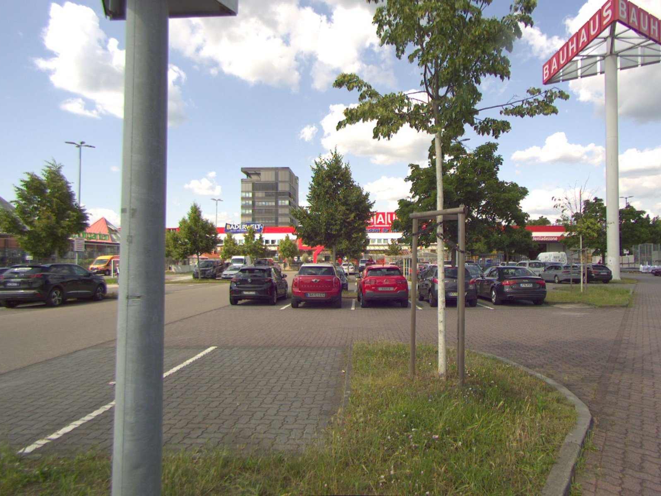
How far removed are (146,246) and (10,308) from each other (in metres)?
16.2

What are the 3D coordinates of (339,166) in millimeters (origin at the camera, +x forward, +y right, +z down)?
(19517, 459, -3753)

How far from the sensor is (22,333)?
8.90m

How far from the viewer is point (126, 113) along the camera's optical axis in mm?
2078

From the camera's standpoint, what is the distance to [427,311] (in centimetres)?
1252

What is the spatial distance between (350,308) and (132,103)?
39.4ft

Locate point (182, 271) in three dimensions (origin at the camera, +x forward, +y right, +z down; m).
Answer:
(54.87, -19.41, 2.99)

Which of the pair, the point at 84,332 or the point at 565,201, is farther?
the point at 565,201

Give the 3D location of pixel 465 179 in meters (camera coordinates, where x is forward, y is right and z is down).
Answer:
(16.59, 5.60, -2.74)

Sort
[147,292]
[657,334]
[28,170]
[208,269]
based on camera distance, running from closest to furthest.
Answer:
[147,292]
[657,334]
[28,170]
[208,269]

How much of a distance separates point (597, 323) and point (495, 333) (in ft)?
10.0

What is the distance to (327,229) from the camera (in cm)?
1907

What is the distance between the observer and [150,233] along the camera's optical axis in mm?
2114

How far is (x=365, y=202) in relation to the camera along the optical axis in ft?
63.5

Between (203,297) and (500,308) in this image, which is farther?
(203,297)

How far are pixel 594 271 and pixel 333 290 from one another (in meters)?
26.3

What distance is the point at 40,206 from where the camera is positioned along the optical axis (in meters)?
19.1

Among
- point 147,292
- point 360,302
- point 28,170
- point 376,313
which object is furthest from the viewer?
point 28,170

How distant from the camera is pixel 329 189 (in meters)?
18.8

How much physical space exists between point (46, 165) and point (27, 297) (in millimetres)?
8000

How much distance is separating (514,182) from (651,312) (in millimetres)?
10032

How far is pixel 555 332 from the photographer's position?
27.4ft

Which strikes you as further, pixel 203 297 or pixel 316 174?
pixel 316 174
